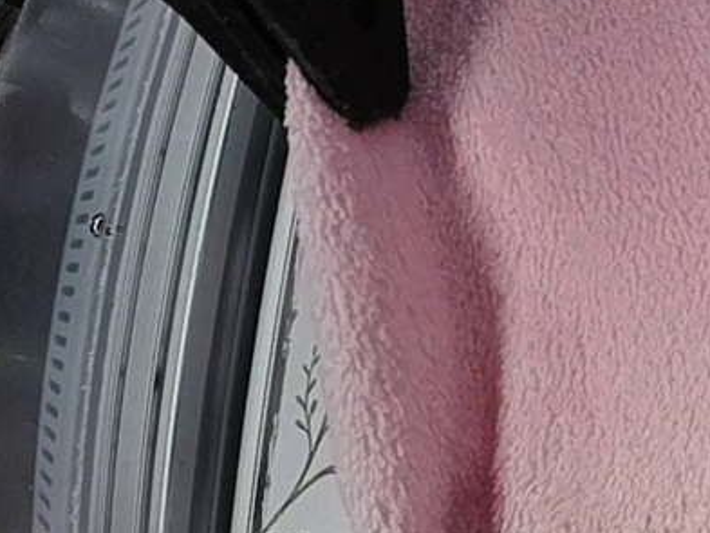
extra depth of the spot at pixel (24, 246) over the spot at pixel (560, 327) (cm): 24.4
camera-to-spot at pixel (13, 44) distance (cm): 54.5
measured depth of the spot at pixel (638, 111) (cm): 8.8
